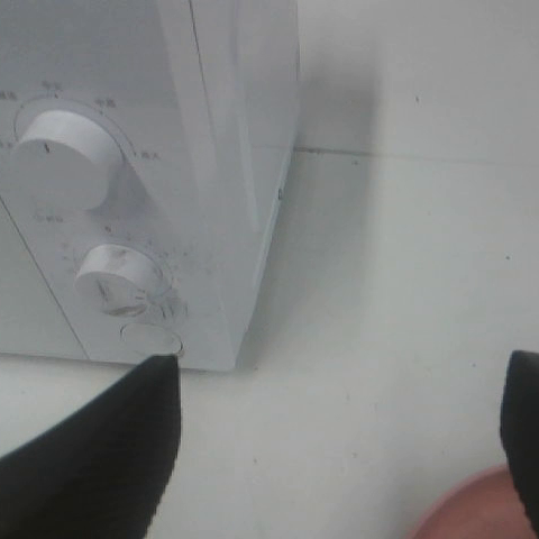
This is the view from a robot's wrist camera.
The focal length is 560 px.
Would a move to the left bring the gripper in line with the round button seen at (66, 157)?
Yes
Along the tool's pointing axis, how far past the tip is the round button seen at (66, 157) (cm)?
Approx. 11.5 cm
